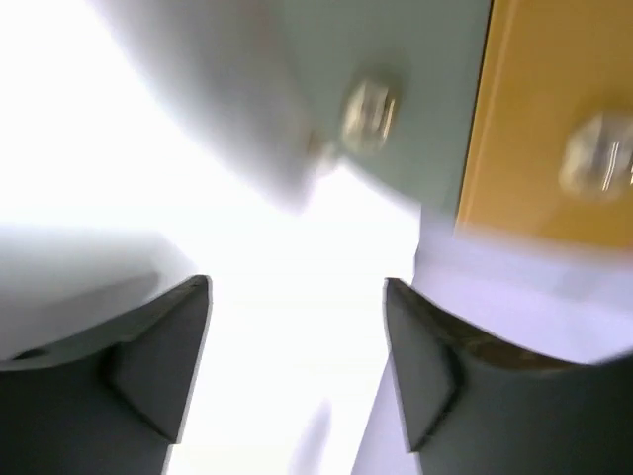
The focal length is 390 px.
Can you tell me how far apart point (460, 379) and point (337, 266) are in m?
0.292

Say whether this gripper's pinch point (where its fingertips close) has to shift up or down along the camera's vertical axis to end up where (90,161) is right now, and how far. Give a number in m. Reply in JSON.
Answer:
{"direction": "up", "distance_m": 0.041}

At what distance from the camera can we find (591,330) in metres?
0.867

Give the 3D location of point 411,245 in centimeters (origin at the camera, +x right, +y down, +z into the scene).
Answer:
(20.8, 0.9, 78.5)

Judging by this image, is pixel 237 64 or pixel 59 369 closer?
pixel 59 369

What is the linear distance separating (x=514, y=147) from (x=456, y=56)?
0.042 m

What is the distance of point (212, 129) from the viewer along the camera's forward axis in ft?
0.531

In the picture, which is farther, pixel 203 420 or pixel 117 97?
pixel 203 420

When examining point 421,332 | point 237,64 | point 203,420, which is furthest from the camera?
point 203,420

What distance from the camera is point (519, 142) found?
0.136 m

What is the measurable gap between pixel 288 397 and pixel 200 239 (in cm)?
20.6

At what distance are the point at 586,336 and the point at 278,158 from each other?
0.946m

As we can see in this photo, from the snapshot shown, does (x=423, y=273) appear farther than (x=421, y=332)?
Yes

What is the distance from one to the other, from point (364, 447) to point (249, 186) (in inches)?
32.68

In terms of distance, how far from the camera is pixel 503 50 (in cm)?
11.1

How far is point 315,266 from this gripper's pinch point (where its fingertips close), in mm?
163

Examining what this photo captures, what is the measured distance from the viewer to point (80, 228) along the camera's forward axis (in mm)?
119

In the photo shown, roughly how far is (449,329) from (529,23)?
0.083m

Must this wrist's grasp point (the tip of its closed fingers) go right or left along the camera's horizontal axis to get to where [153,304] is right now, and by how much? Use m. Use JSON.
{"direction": "left", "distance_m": 0.039}

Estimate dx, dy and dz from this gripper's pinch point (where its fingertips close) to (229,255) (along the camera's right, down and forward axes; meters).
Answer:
(-0.035, -0.009, 0.048)

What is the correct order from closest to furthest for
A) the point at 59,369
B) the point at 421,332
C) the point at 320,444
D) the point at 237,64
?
1. the point at 59,369
2. the point at 421,332
3. the point at 237,64
4. the point at 320,444

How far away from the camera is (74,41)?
0.104 metres

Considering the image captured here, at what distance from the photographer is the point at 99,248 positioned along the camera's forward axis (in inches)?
4.99

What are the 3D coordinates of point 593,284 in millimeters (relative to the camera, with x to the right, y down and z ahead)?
(629, 95, 848)

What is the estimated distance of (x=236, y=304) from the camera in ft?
0.705

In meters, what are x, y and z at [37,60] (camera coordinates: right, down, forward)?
(-0.069, -0.046, 0.097)

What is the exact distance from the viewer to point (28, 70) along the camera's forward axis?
0.096 meters
